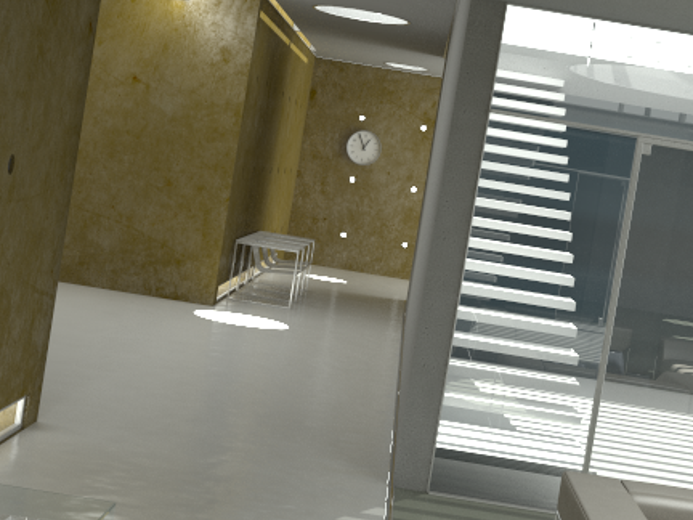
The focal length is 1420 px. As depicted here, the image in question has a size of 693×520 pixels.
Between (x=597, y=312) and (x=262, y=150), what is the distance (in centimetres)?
1000

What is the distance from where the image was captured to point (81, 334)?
11627 millimetres

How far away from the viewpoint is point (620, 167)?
25.1 feet

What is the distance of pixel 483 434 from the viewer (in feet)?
25.5

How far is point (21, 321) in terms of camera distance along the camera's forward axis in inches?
293

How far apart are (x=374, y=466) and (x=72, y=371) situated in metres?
2.63

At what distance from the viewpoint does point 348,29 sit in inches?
678

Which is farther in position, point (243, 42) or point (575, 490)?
point (243, 42)

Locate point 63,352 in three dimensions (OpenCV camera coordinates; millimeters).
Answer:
(-2076, 676, 10622)

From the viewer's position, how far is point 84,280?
49.4 ft

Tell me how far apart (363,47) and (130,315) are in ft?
24.3

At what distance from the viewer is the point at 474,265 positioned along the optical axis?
7715 millimetres

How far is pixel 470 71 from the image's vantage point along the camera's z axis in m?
7.65

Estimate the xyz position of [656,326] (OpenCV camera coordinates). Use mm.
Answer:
(1684, 361, 7644)

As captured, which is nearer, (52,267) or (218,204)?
(52,267)

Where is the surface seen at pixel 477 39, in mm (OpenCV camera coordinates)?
(707, -1192, 7637)

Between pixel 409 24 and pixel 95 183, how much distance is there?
3776 mm

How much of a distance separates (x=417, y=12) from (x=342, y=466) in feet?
23.1

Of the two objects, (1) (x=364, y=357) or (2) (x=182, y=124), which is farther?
(2) (x=182, y=124)

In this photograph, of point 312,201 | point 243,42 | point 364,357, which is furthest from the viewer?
point 312,201

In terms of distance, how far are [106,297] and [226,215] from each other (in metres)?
1.54

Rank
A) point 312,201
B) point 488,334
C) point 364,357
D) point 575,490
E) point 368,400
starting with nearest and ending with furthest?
point 575,490, point 488,334, point 368,400, point 364,357, point 312,201

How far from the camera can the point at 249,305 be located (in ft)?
51.2
